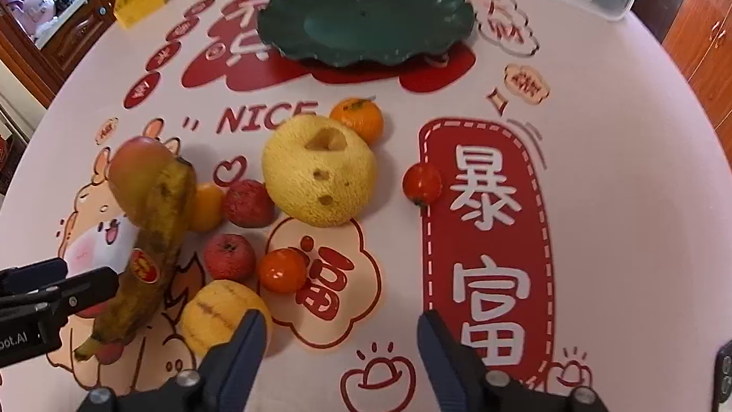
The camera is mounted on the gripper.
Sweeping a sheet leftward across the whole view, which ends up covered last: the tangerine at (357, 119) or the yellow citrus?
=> the yellow citrus
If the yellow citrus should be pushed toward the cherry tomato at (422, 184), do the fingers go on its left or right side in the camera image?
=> left
